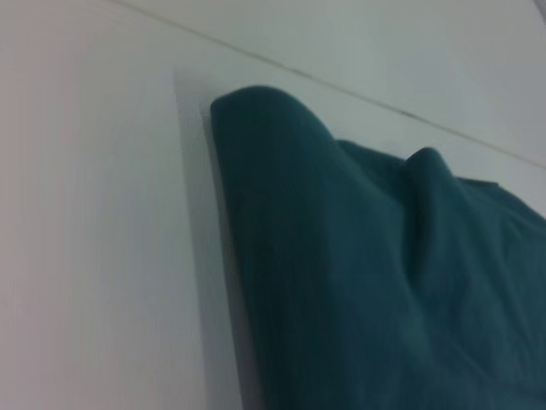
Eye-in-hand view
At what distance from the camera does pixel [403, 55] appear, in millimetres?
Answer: About 463 mm
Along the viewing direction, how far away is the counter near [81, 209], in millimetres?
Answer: About 211 mm
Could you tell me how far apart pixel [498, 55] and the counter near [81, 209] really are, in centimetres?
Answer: About 54.1 cm
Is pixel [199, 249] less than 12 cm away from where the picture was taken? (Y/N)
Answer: N
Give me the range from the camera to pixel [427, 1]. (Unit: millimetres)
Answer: About 560 mm
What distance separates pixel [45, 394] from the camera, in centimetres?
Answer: About 17.4 cm
